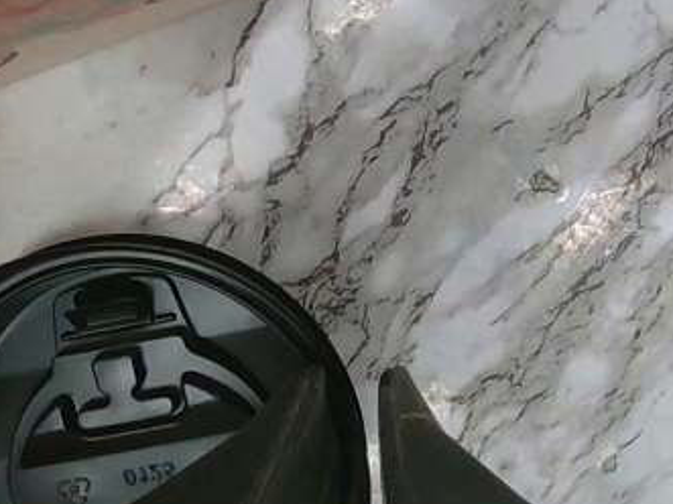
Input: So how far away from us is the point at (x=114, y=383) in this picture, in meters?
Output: 0.162m
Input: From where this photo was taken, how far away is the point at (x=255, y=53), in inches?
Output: 6.7in
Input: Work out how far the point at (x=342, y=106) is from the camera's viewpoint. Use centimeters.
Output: 17.2cm
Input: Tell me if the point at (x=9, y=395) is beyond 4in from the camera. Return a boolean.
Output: True
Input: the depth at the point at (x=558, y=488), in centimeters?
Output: 18.6cm
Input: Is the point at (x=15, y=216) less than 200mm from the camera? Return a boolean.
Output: True
